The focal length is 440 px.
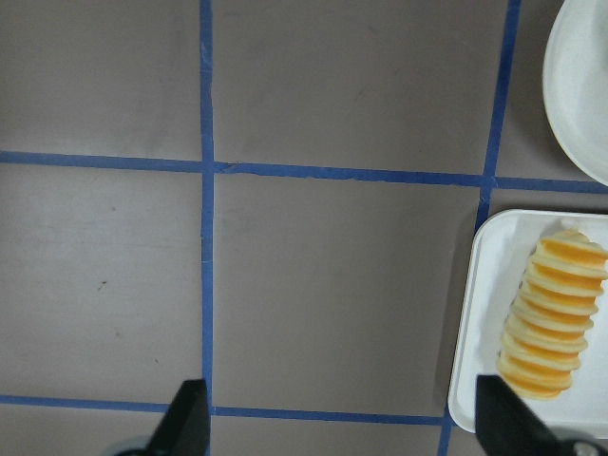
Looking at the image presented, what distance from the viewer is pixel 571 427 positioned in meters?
0.436

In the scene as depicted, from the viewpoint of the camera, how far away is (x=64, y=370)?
1.390 ft

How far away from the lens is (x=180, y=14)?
0.343 metres

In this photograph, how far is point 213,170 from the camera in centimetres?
37.4

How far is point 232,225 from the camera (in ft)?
1.268

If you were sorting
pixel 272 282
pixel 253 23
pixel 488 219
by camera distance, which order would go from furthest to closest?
1. pixel 272 282
2. pixel 488 219
3. pixel 253 23

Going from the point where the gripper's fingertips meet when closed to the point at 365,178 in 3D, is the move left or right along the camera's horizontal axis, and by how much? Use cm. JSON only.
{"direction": "right", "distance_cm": 3.7}

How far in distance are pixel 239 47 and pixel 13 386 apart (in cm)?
38.9

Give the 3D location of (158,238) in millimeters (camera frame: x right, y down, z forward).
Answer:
(-134, 12, 390)

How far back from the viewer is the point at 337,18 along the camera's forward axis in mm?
343

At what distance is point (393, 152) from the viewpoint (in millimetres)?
370

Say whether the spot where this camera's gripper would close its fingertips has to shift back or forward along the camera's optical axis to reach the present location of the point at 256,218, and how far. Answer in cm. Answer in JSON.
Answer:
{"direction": "forward", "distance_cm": 22.5}

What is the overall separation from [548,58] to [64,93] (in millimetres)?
384

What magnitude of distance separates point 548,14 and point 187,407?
0.379 m

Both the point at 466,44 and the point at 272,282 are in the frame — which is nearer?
the point at 466,44

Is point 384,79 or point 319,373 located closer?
point 384,79

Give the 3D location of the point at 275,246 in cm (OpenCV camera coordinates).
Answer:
(-3.1, 1.9, 39.1)

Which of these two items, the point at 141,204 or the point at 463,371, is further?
the point at 463,371

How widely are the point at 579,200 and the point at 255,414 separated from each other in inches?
14.21

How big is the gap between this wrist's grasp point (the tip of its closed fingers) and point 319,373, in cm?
27.7

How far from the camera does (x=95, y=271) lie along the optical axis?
39.7cm

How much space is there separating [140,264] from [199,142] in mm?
125

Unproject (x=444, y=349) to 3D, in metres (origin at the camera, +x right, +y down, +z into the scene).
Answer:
(0.128, 0.118, 0.417)

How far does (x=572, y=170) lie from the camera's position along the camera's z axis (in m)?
0.373

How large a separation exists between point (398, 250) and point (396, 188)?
56 mm

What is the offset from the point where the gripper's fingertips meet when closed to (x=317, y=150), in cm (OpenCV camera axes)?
(-0.4, -12.3, 21.0)

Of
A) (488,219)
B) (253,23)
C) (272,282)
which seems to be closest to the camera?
(253,23)
